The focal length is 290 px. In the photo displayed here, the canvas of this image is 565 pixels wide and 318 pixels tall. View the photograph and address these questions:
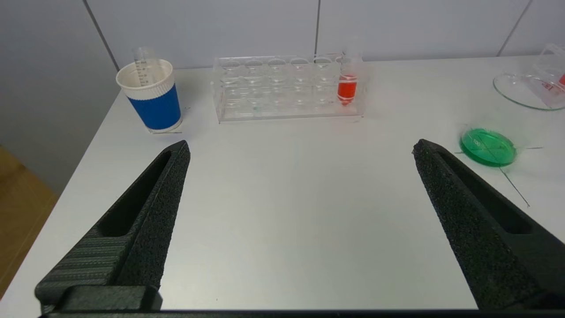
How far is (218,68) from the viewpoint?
0.579 meters

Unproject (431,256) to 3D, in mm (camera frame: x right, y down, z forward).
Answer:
(171, 112, 319)

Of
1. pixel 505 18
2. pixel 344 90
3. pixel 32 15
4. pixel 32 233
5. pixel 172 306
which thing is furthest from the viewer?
pixel 32 233

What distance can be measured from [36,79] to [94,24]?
0.216m

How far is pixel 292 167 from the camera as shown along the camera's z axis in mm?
414

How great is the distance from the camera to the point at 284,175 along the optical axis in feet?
1.320

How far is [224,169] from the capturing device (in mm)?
413

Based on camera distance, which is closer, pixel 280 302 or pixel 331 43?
pixel 280 302

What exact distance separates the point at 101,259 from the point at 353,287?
28.2 centimetres

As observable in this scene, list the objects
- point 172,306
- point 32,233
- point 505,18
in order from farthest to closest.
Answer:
1. point 32,233
2. point 505,18
3. point 172,306

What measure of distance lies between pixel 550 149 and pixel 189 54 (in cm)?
63.6

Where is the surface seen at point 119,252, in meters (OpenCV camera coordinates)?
(-0.039, 0.023, 0.069)

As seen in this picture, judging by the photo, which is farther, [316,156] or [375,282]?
[316,156]

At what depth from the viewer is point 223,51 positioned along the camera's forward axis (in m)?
0.569

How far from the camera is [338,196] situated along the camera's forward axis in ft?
1.236

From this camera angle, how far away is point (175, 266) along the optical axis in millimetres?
316

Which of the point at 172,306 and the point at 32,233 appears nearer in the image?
the point at 172,306

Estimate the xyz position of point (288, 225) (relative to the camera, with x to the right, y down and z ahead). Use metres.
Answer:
(0.011, 0.083, 0.349)

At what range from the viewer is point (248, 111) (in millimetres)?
490

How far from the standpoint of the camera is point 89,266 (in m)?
0.065

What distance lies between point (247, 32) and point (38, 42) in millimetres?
404

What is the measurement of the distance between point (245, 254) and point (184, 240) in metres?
0.077

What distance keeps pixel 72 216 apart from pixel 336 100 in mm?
415
